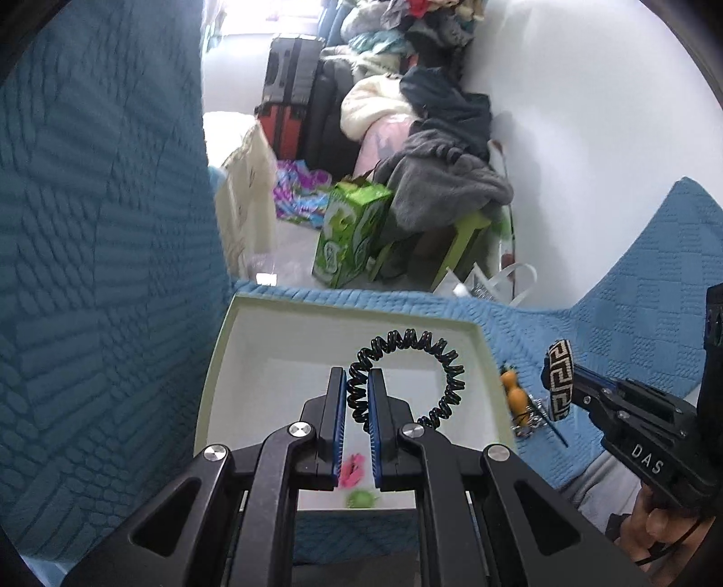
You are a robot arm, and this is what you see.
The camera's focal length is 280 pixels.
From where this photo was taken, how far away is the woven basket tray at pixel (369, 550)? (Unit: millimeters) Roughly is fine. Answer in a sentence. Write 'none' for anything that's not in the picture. none
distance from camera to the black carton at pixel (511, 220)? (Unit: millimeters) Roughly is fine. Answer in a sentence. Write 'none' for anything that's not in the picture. none
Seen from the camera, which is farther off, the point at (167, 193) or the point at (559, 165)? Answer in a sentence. The point at (559, 165), it's more distant.
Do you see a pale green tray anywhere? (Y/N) Y
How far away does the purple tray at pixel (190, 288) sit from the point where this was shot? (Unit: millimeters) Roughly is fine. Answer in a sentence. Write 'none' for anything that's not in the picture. none
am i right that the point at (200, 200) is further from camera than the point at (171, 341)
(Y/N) Y
